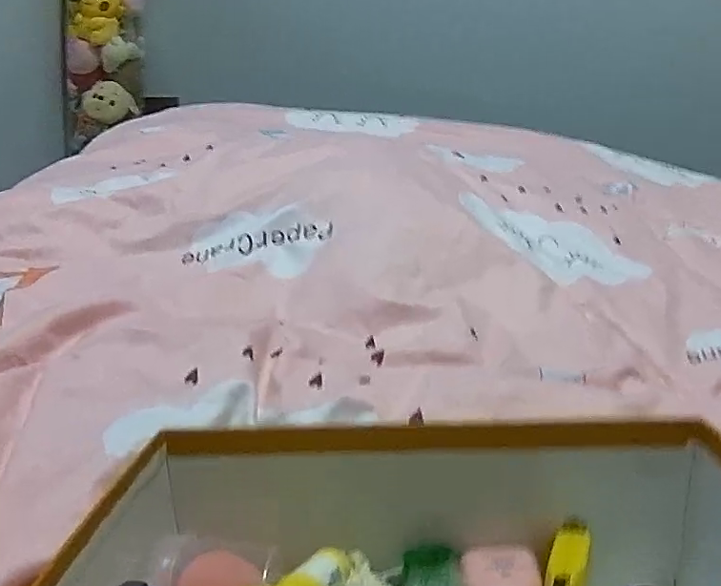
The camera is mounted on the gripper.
point (504, 134) → point (418, 466) length (inches)	43.7
point (294, 161) depth (from camera) (inches)	34.8
point (70, 55) depth (inches)	84.4
camera range to point (455, 152) (inches)	47.6
nearer to lens (point (207, 578) / point (209, 181))	point (207, 578)
point (504, 134) camera range (inches)	53.9
